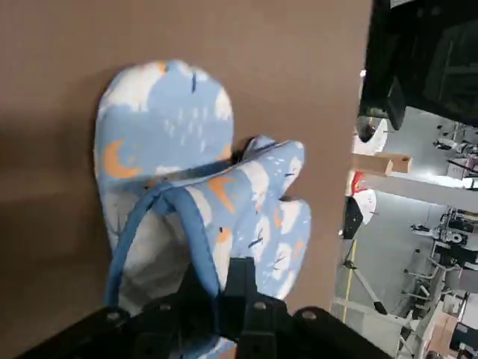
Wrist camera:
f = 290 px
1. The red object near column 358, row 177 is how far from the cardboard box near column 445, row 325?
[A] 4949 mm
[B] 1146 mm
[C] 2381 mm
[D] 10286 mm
B
